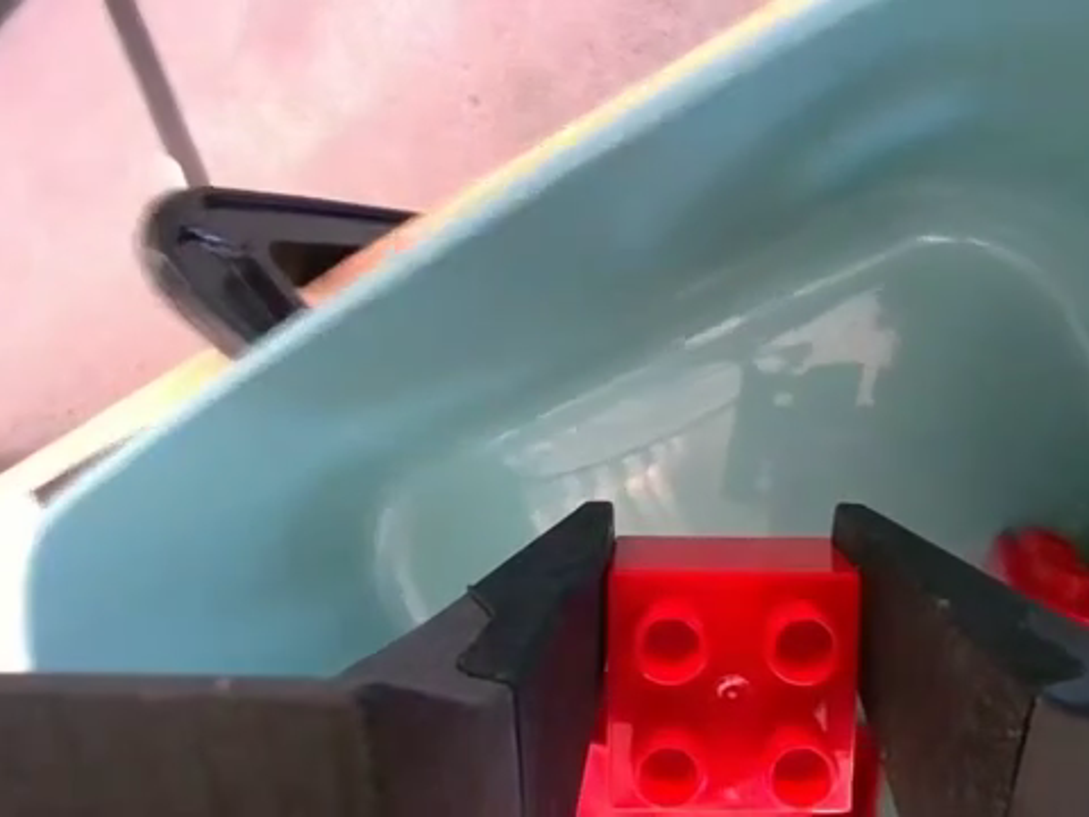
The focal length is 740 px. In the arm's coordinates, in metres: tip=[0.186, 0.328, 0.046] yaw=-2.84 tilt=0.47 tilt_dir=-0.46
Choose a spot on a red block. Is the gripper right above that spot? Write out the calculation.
Red block: at (731, 679)
Where the gripper would land: (723, 543)
Offset right in the picture ~ 0.006 m
Offset up in the picture ~ -0.013 m
Picture right, in the arm's axes = (cos(yaw), sin(yaw)) = (cos(-2.84), sin(-2.84)) = (-0.955, -0.297)
Picture up, in the arm's axes = (-sin(yaw), cos(yaw)) = (0.297, -0.955)
Move = offset right * picture right + offset up * picture up = 0.006 * (-0.955, -0.297) + (-0.013) * (0.297, -0.955) = (-0.010, 0.011) m
Goal = tip + move = (0.186, 0.328) + (-0.010, 0.011) = (0.176, 0.339) m
Length of the move = sqrt((-0.010)**2 + 0.011**2) = 0.015 m
Lined up (within 0.02 m)? 0.015 < 0.02, so yes
